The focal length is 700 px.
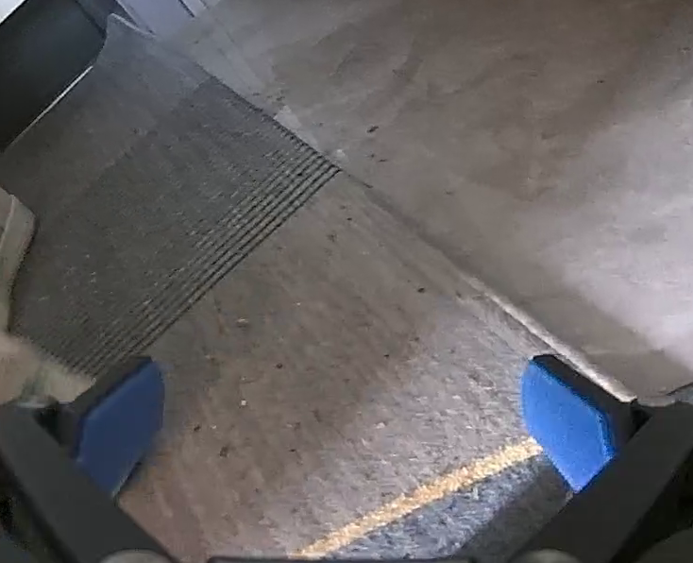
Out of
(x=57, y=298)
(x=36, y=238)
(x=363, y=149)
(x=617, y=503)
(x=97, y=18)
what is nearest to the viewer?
(x=617, y=503)

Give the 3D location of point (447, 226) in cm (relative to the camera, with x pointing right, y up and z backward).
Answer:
(5.0, 2.7, -34.6)

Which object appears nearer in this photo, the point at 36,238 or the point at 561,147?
the point at 561,147

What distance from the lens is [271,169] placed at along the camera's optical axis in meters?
0.478

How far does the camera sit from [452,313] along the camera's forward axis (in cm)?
30.9

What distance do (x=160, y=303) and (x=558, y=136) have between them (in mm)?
270

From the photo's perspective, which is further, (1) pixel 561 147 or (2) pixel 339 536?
(1) pixel 561 147

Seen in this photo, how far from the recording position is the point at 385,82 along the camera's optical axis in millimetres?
468

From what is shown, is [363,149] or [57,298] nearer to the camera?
[363,149]

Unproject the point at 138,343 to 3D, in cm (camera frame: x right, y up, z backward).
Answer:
(-13.2, -4.1, -43.4)

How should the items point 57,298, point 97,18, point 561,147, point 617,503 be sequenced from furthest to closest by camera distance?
point 97,18 → point 57,298 → point 561,147 → point 617,503

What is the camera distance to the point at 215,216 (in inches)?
18.88

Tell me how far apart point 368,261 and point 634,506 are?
29.7 cm

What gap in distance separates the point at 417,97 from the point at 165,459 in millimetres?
265

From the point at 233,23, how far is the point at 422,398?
0.569 metres

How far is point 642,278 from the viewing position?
26.3cm

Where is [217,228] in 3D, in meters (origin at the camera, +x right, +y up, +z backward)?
(-0.087, 0.036, -0.470)

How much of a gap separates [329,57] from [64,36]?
607 mm

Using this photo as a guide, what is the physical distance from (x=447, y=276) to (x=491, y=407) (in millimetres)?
77

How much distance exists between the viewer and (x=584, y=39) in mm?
375

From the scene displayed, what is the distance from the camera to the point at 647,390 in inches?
9.20

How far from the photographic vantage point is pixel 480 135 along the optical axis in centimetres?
37.5

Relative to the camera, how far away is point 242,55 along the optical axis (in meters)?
0.647
